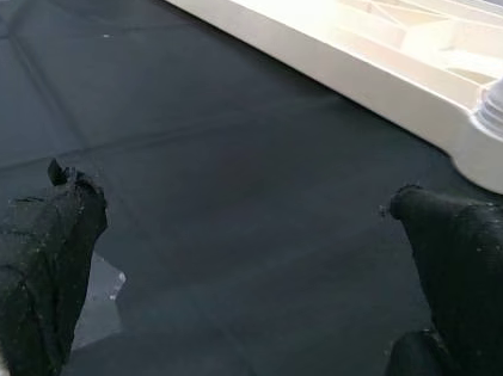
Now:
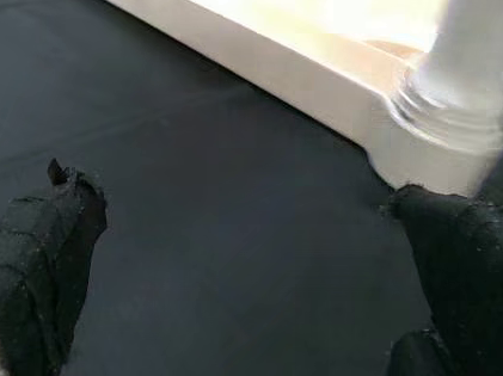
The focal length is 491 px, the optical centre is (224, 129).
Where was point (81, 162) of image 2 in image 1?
[218, 141]
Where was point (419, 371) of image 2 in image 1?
on the gripper
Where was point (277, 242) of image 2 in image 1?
[371, 203]
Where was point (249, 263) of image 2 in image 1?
[350, 213]
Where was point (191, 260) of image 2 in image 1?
[308, 207]
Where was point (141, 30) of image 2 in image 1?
[247, 52]
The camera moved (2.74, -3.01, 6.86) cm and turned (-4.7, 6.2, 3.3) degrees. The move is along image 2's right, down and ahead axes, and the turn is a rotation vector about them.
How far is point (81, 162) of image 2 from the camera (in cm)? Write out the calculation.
In image 1: (218, 141)
Lens distortion: small
With the camera's turn undone = (218, 141) rotated by (4.7, -6.2, -3.3) degrees = (164, 102)
Disparity in x = 164 - 81 = 83 px
Pixels from centre = 164 - 224 = -60 px
Depth = (focal length · move right - pixels from centre · move ahead) / disparity = (491 · 2.74 - (-60) · 6.86) / 83 = (1345.34 - (-411.6)) / 83 = 1756.94 / 83 = 21.2 cm
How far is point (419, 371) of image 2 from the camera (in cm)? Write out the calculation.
In image 1: it moves with the camera, so can't triangulate
Depth by eye ≈ 8.6 cm
